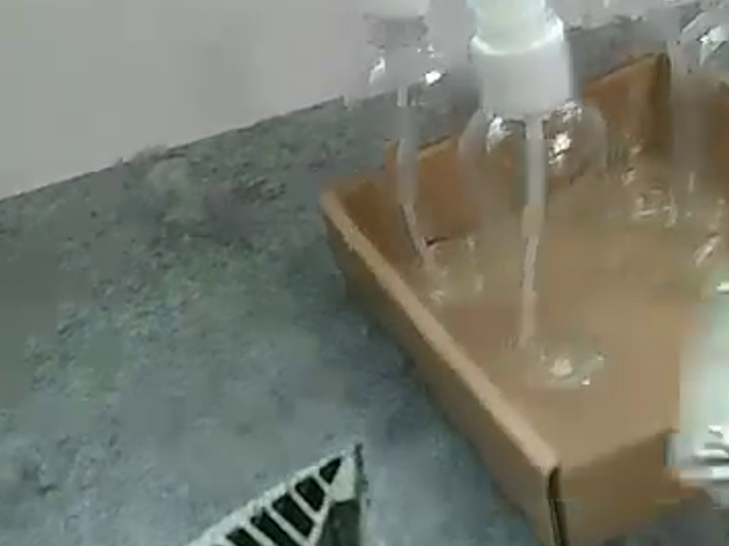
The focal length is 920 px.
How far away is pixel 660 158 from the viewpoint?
35.0cm

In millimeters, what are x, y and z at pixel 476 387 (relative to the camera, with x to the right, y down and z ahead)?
(30, 31, 245)

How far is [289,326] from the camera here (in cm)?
32.4

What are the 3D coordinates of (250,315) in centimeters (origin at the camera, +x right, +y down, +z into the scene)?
(-4.1, 1.5, 33.2)

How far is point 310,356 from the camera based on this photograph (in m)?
0.31

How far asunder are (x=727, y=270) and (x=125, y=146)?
0.29 meters

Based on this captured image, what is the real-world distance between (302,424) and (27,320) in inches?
5.19

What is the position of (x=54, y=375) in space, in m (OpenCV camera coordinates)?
(-0.110, 0.037, 0.330)

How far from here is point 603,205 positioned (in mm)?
337

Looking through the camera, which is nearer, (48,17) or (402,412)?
(402,412)

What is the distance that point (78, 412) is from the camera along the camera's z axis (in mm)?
313

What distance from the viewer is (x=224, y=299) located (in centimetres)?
34.2

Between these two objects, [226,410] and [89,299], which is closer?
[226,410]

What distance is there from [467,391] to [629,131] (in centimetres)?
15.4

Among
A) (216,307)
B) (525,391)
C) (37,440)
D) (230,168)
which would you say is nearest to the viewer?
(525,391)

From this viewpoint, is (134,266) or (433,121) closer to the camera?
(433,121)

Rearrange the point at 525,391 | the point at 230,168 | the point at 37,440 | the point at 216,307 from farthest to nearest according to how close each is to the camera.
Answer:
1. the point at 230,168
2. the point at 216,307
3. the point at 37,440
4. the point at 525,391

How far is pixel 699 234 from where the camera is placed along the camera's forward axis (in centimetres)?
31.5

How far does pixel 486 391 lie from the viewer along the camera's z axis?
9.57 inches

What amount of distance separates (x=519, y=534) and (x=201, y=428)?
110 millimetres

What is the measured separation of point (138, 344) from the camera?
33.3cm

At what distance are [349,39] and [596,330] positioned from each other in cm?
22.1

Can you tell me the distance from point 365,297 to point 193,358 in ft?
0.21
